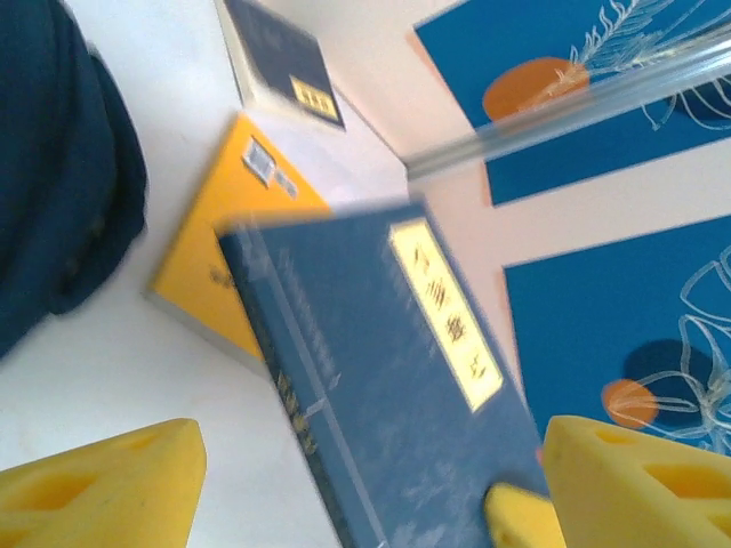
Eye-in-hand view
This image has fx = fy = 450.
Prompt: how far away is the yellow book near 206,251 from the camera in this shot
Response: Relative to the camera, the yellow book near 206,251 sits at a depth of 0.343 m.

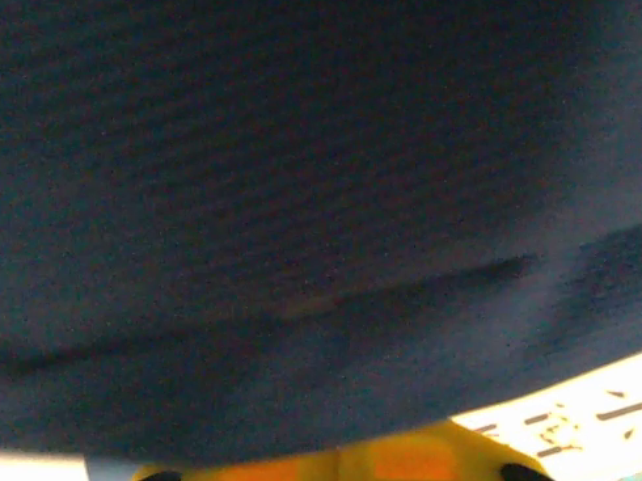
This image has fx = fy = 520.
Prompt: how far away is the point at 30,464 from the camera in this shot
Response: Relative to the camera, the point at 30,464 sits at a depth of 0.167 m.

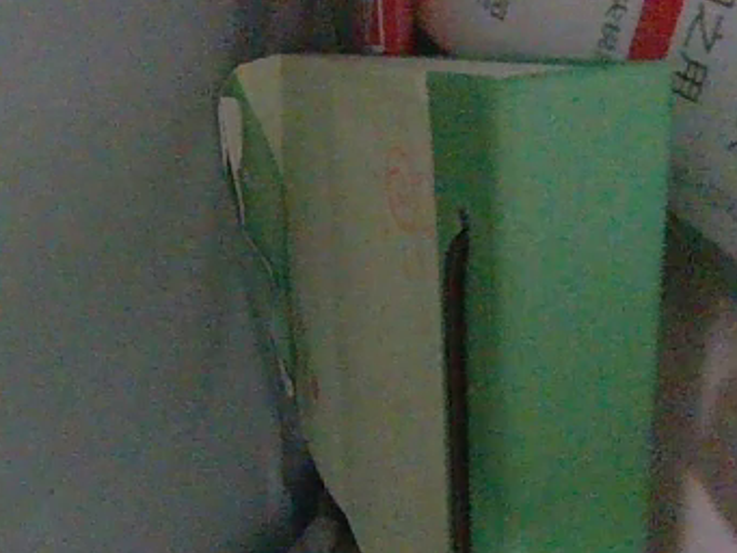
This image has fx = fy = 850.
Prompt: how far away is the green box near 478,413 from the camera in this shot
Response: Relative to the camera, the green box near 478,413 sits at a depth of 0.097 m.

